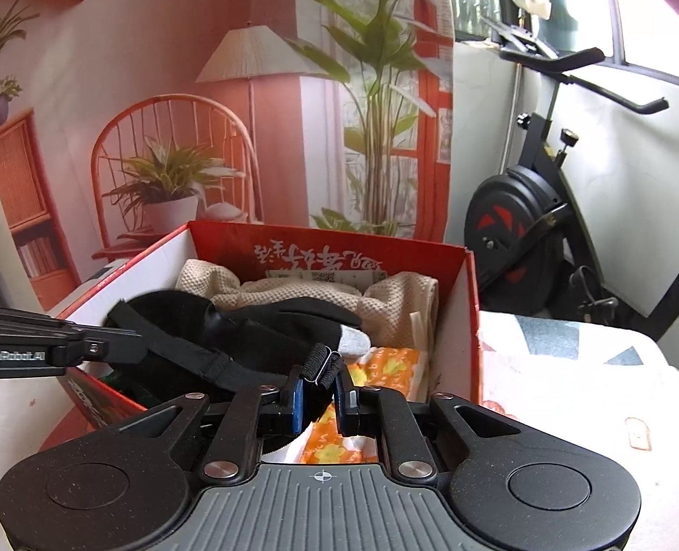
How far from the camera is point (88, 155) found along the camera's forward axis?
1.889 feet

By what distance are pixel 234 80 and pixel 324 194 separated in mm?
351

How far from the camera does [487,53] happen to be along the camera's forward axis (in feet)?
3.181

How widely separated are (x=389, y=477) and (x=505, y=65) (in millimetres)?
1458

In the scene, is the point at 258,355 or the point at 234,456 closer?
the point at 234,456

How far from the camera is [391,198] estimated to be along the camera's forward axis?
2.730ft

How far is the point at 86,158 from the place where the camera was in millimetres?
576

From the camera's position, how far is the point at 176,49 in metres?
0.526

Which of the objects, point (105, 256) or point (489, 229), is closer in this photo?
point (105, 256)

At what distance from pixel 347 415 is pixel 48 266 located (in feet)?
3.234

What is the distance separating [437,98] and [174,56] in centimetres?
62.6

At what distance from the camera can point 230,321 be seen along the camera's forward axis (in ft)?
0.772

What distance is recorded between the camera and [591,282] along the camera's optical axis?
54.3 cm

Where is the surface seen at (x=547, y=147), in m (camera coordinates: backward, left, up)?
(-0.750, -0.593, 0.372)

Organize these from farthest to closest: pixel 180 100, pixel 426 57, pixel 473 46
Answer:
pixel 473 46 → pixel 426 57 → pixel 180 100

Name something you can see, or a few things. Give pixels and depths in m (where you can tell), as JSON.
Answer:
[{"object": "red chair", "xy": [181, 98], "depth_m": 0.590}, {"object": "black glove", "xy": [299, 322], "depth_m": 0.239}, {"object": "bumpy cream cloth", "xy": [290, 291]}]

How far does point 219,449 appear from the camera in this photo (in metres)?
0.060

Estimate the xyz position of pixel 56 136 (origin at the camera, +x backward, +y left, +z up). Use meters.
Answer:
(-0.517, 0.667, 0.353)
